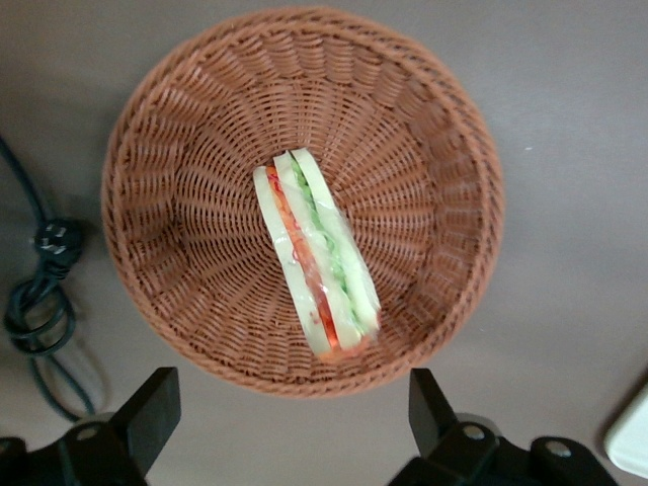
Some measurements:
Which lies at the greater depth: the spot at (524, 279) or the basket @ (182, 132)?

Probably the spot at (524, 279).

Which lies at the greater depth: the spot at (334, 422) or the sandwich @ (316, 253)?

Probably the spot at (334, 422).

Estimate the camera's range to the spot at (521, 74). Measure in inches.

Depth: 11.8 in.

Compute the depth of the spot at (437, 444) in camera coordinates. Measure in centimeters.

I'd say 10.1 cm.

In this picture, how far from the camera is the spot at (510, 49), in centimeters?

I'd estimate 29.3 cm.

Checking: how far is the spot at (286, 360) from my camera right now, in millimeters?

I'd estimate 346 mm.

